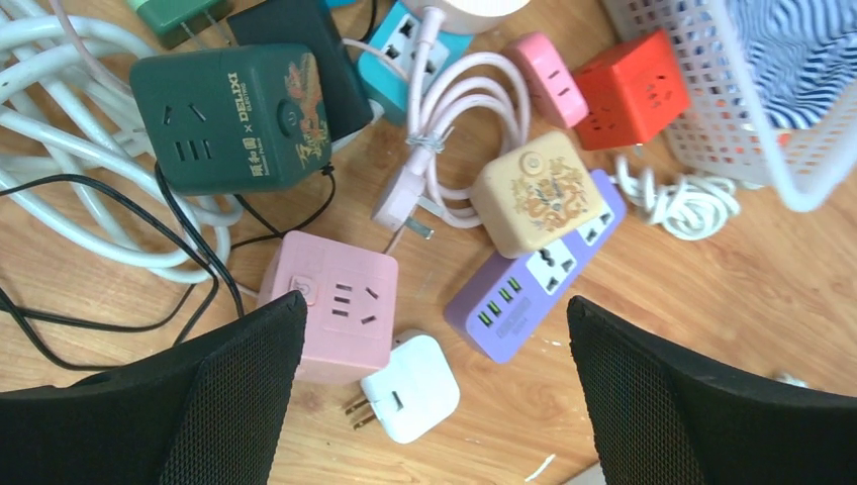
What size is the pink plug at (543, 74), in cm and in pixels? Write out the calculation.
Physical size ~ 6.3 cm
Opposite edges: (522, 37), (573, 125)
Size in the image = sqrt((573 - 522)**2 + (125 - 37)**2) = 102 px
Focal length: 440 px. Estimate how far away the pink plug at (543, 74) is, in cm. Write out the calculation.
Depth = focal length * physical size / size in the image = 440 * 6.3 / 102 = 27.2 cm
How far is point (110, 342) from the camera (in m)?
0.23
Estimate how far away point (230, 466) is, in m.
0.10
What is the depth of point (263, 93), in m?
0.16
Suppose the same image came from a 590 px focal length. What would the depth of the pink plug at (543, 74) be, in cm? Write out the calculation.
Depth = focal length * physical size / size in the image = 590 * 6.3 / 102 = 36.4 cm
